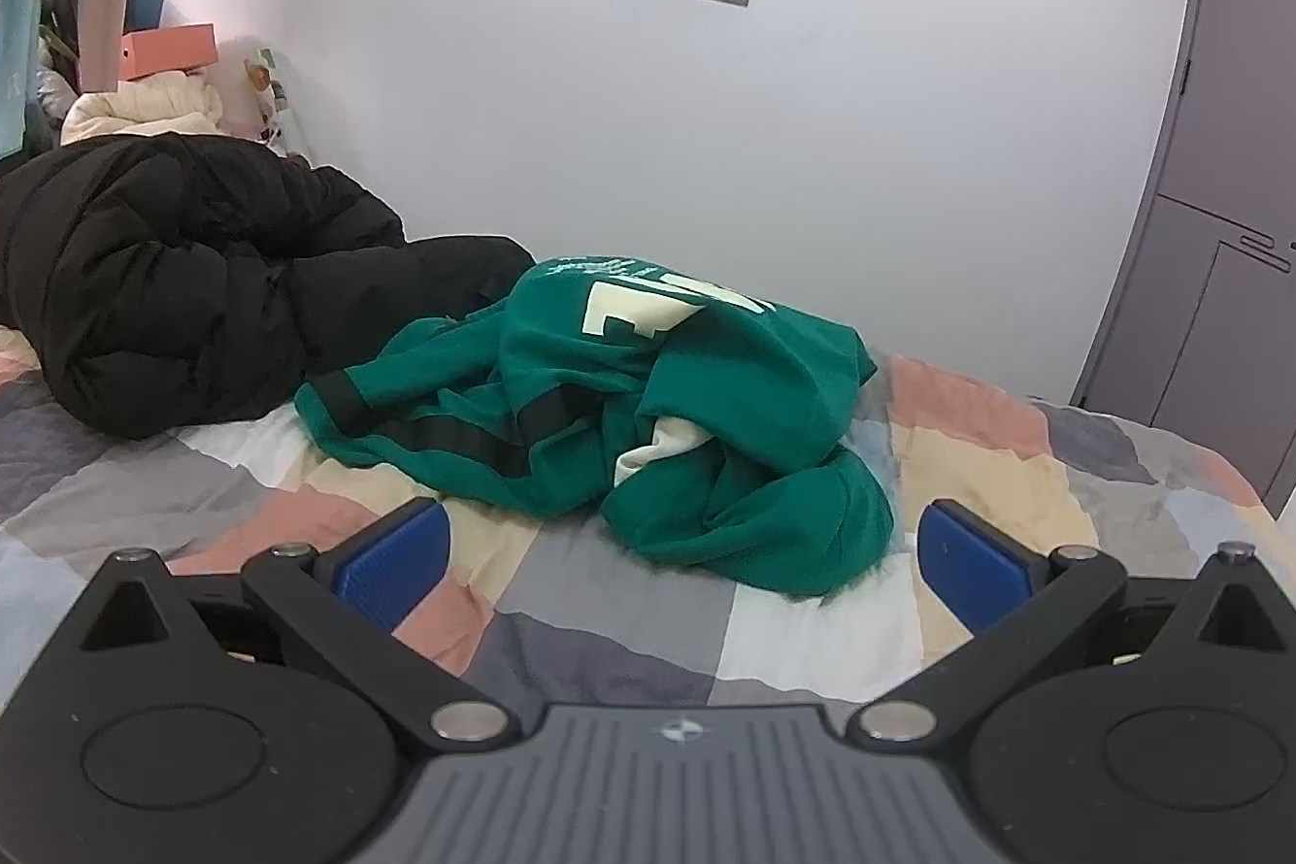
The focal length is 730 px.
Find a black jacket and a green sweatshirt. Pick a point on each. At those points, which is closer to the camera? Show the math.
Black jacket: at (178, 277), depth ≈ 52.6 cm
Green sweatshirt: at (636, 386), depth ≈ 58.4 cm
Depths: 52.6 < 58.4
Answer: black jacket
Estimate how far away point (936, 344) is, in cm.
196.8
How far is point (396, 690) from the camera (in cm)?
6.4
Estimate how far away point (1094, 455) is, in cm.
83.8
